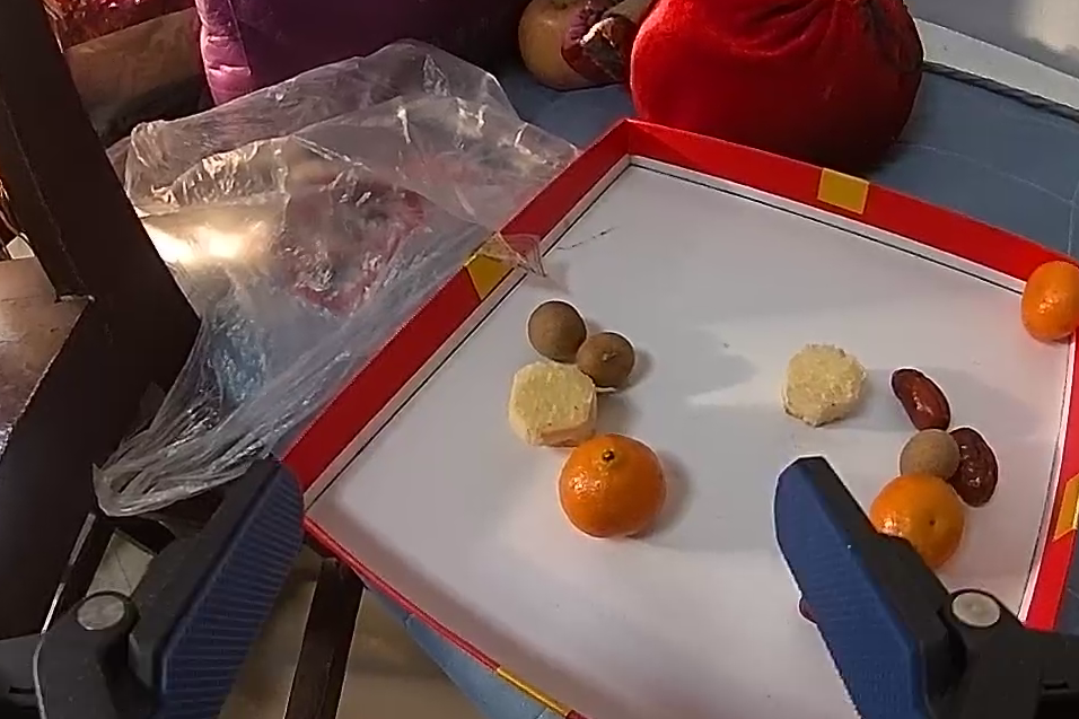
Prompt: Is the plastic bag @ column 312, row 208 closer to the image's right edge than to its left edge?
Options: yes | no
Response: no

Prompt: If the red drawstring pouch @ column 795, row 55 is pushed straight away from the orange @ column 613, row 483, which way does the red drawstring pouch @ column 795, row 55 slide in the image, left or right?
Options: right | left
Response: right

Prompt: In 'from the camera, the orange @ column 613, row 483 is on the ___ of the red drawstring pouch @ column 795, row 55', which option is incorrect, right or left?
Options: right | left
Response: right

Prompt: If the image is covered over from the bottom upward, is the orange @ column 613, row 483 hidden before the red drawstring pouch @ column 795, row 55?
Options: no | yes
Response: yes

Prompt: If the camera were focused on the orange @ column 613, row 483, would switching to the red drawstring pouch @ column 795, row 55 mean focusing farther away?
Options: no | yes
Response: yes

